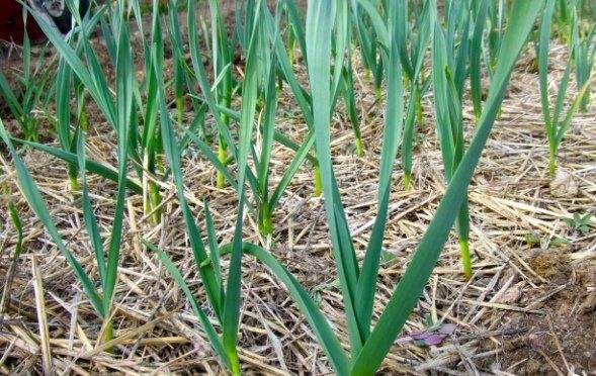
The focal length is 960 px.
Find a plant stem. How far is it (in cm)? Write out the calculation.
Pixel: (223, 161)
Edges: (221, 137), (221, 187)
Apparent size = 187 - 137 = 50 px
Real size: about 8.9 cm
Distance from the camera = focal length * real size / apparent size = 960 * 8.9 / 50 = 170.9 cm
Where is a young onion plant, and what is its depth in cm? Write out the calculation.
Pixel: (583, 56)
Edges: (578, 6), (586, 111)
Apparent size = sqrt((586 - 578)^2 + (111 - 6)^2) = 105 px
Real size: about 20.1 cm
Distance from the camera = focal length * real size / apparent size = 960 * 20.1 / 105 = 183.8 cm
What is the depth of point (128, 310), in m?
1.384
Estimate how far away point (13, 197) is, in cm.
169.4
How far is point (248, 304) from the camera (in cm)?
140.5
